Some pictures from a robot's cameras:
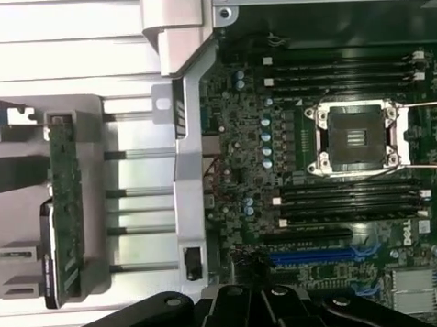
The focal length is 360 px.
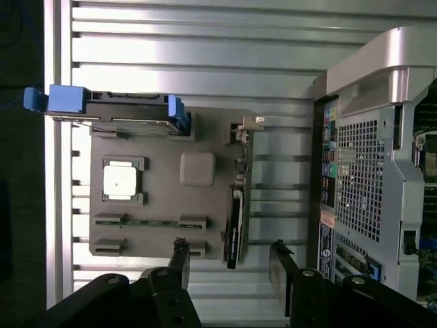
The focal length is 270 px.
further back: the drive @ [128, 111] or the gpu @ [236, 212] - The gpu
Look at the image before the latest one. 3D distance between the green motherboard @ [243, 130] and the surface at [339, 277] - 179 millimetres
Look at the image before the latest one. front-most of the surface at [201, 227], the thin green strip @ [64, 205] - The surface at [201, 227]
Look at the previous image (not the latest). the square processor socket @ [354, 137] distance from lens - 356 millimetres
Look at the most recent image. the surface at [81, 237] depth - 375 millimetres
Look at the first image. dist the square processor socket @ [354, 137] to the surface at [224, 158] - 131 millimetres
